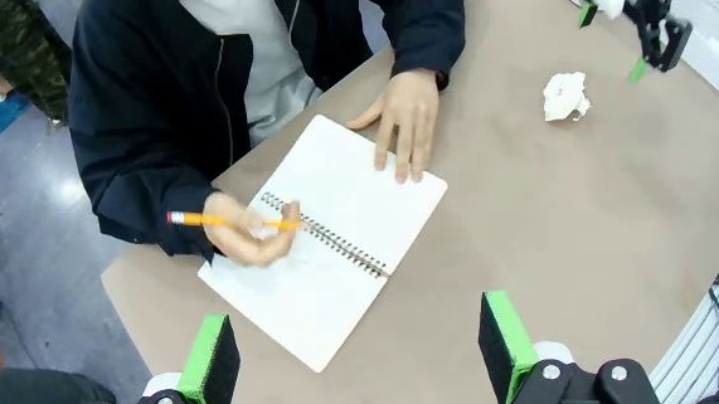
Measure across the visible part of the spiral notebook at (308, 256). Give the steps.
Physical span ~ 25.3 cm
Opposite edges: (257, 326), (374, 168)
Span in pixels = sqrt((374 - 257)**2 + (326 - 168)**2) = 197 px
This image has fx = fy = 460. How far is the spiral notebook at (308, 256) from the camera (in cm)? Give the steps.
Depth = focal length * physical span / span in pixels = 460 * 25.3 / 197 = 59.1 cm
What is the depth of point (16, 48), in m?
1.471
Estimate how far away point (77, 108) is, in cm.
54.3
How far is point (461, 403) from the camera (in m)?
0.462
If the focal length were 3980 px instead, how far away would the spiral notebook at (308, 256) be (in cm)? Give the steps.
Depth = focal length * physical span / span in pixels = 3980 * 25.3 / 197 = 511.1 cm
